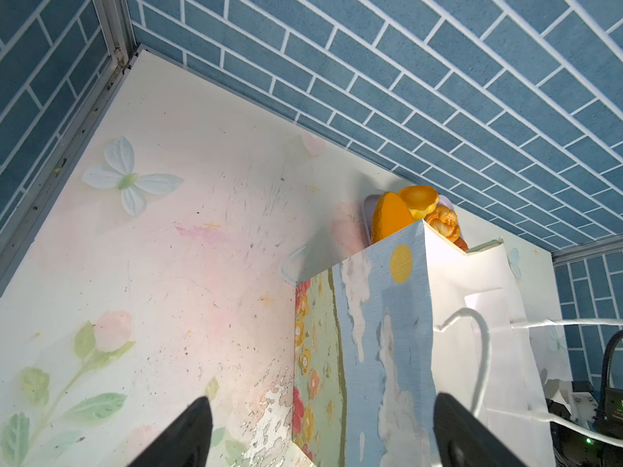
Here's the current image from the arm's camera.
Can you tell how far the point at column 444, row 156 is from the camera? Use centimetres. about 56.9 cm
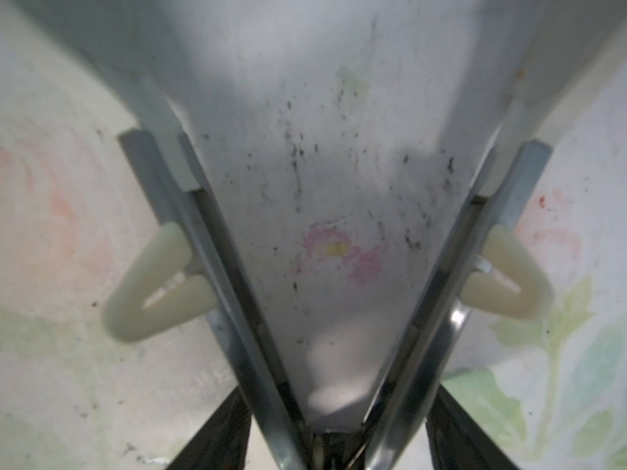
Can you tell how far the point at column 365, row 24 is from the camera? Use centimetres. about 7.3 cm
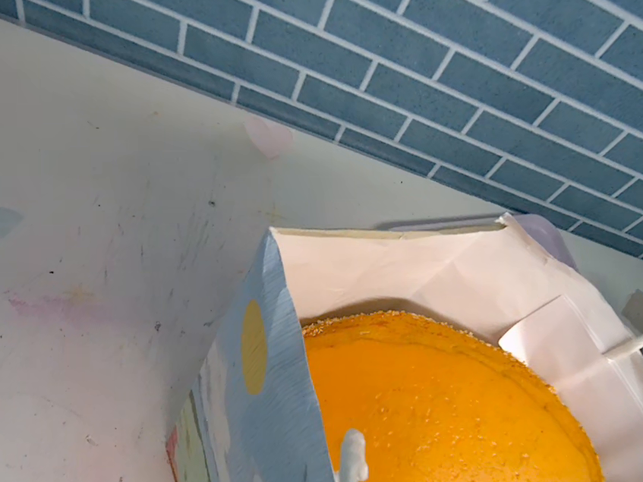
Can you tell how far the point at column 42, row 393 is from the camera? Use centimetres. about 36.1 cm
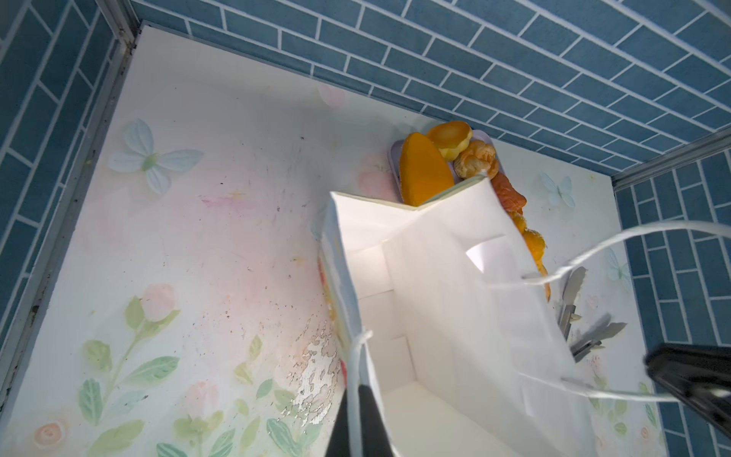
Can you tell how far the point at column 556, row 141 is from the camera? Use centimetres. about 63.8 cm
